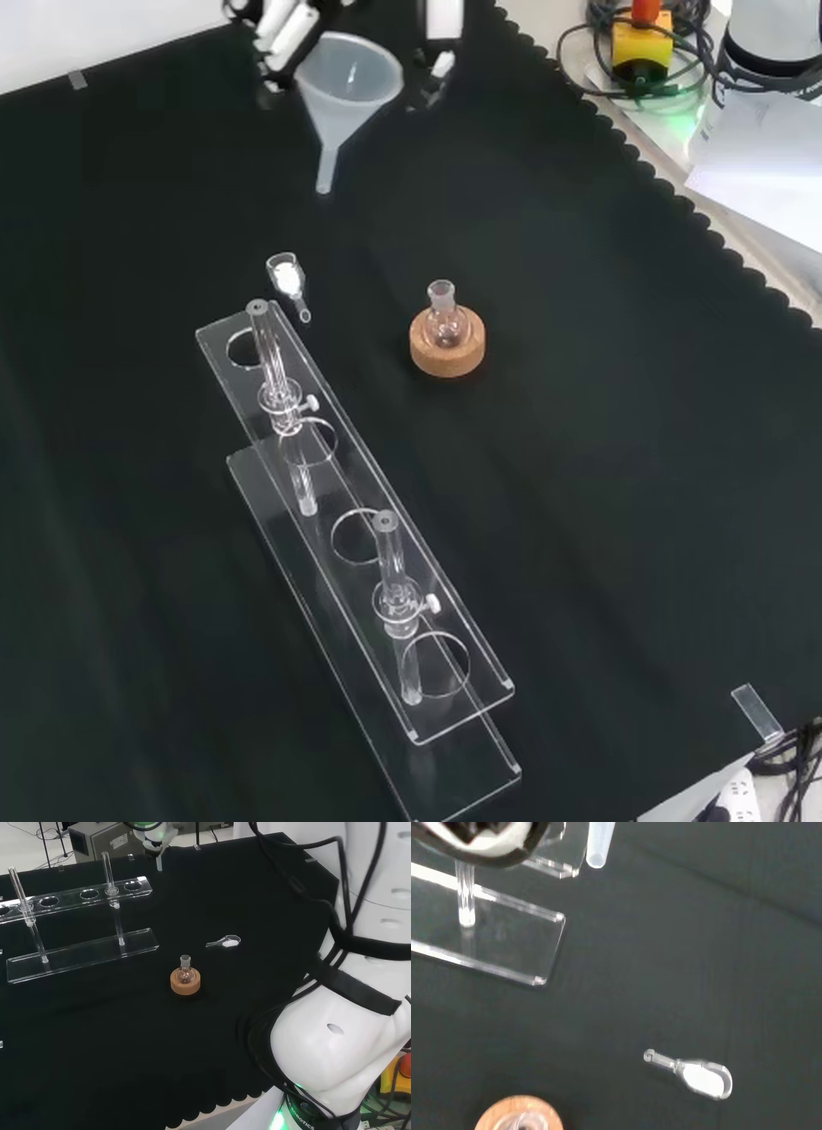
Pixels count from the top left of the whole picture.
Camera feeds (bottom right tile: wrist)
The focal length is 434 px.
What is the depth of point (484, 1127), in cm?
38.2
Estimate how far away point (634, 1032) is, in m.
0.497
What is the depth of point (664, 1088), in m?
0.483
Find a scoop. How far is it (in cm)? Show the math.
Position in the image: (696, 1075)
Opposite edges: (643, 1054), (733, 1087)
Size in pixels = √((733 - 643)² + (1087 - 1054)²) = 96 px
Actual size ≈ 11.0 cm
Depth = focal length · actual size / size in pixels = 434 · 11.0 / 96 = 49.7 cm
